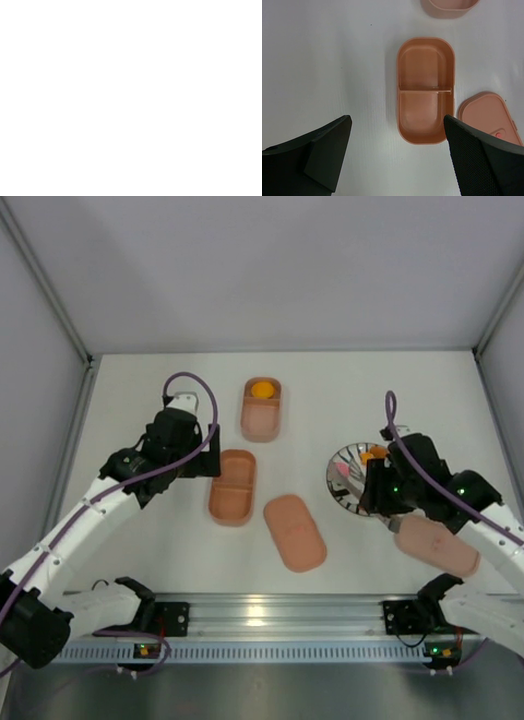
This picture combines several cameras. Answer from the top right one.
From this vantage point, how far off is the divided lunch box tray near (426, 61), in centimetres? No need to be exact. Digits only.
31

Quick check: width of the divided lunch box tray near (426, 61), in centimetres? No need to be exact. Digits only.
10

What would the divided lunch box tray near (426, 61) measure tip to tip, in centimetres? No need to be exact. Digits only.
19

